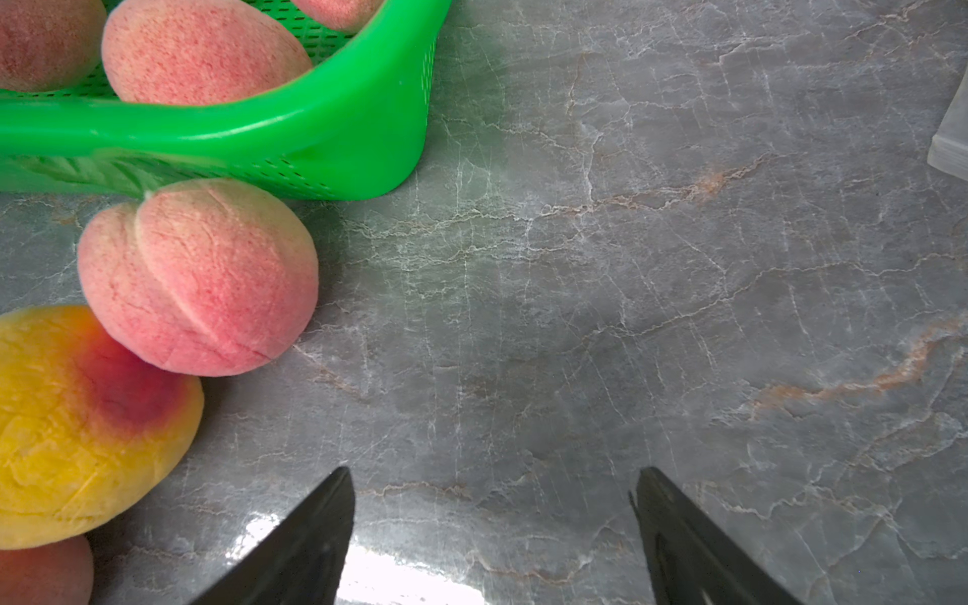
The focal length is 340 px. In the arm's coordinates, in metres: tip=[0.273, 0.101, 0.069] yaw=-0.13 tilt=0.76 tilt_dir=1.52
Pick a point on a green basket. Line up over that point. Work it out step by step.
Green basket: pixel (327, 137)
Where the gripper would land: (502, 458)
Offset right in the image ≈ -0.050 m
Offset up in the image ≈ 0.095 m
Image right, in the arm's axes = (cos(yaw), sin(yaw)) = (cos(-0.13), sin(-0.13)) = (0.992, -0.130)
Image up, in the arm's axes = (-sin(yaw), cos(yaw)) = (0.130, 0.992)
Move = offset right × image right + offset up × image up = -0.050 × (0.992, -0.130) + 0.095 × (0.130, 0.992) = (-0.037, 0.101) m
Target = tip + move = (0.273, 0.101) + (-0.037, 0.101) = (0.236, 0.202) m
Distance to move = √((-0.037)² + 0.101²) = 0.108 m
Already lined up (within 0.02 m)? 0.108 ≥ 0.02, so no
